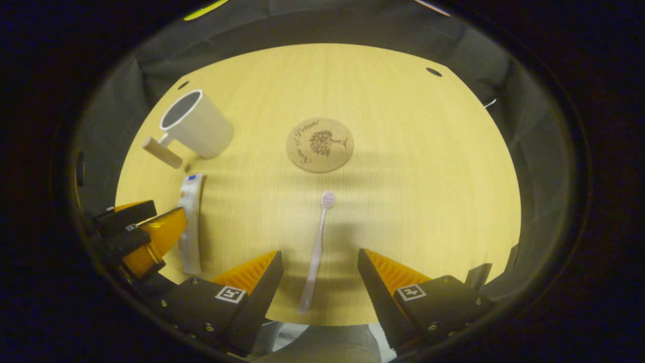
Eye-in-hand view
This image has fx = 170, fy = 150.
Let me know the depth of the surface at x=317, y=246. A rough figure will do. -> 6 in, roughly.
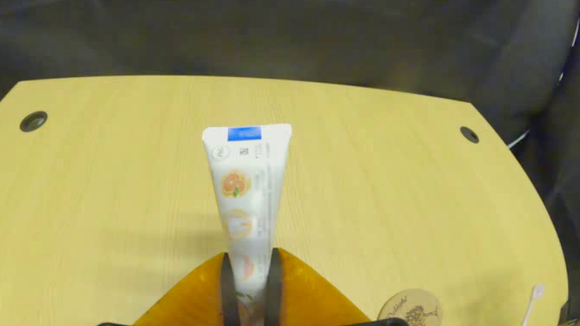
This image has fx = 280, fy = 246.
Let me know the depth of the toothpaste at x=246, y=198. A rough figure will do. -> 4 in, roughly.
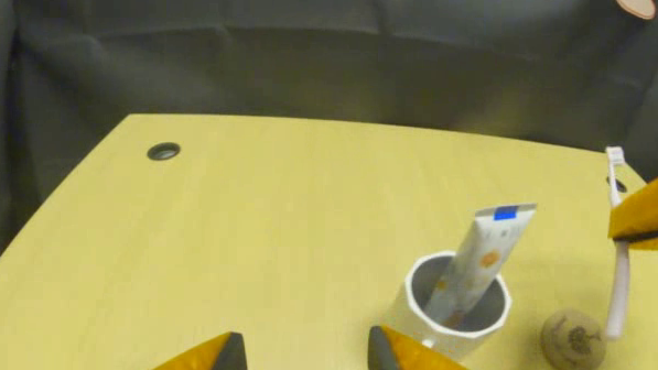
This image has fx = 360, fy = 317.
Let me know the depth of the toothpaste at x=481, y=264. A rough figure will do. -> 9 in, roughly.
